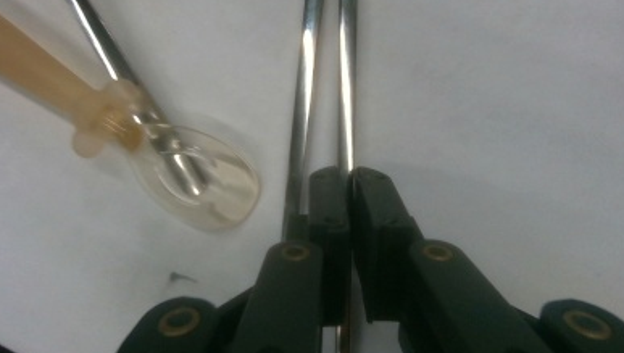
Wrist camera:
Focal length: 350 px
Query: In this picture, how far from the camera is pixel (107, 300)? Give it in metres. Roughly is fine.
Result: 0.12 metres
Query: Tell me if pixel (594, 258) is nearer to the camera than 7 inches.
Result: yes
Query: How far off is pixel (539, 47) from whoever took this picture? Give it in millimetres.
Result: 113 millimetres
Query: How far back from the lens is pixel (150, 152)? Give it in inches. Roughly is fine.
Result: 4 inches
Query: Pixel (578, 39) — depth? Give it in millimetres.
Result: 112 millimetres
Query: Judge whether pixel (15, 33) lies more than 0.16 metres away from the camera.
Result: no
